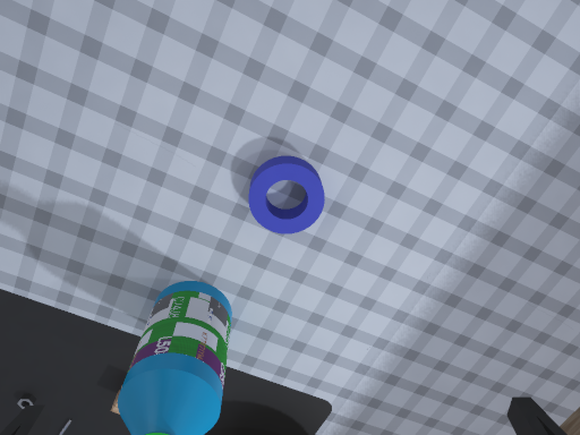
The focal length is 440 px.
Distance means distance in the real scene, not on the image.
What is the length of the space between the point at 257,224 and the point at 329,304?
0.10 meters

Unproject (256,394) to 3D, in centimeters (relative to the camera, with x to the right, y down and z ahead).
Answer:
(-3.3, 17.6, 44.0)

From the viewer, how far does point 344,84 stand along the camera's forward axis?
0.32 m

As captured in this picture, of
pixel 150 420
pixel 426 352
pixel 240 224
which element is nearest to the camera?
pixel 150 420

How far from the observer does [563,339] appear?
1.399ft

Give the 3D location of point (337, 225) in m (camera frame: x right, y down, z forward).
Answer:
(0.039, 0.007, 0.364)

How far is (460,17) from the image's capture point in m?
0.30

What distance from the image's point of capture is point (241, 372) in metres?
0.43

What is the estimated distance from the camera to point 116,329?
0.40 meters

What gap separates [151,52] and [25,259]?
0.20 m

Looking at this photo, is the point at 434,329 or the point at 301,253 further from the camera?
the point at 434,329

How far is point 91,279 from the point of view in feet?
1.24

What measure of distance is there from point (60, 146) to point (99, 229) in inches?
2.76

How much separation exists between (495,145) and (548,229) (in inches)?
3.73

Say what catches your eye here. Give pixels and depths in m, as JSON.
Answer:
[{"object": "nut", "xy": [26, 400], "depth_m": 0.422}, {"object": "bottle", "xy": [179, 364], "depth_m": 0.294}]

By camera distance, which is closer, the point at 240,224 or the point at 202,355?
the point at 202,355

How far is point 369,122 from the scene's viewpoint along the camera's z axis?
1.080 ft

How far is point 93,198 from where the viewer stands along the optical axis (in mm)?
346
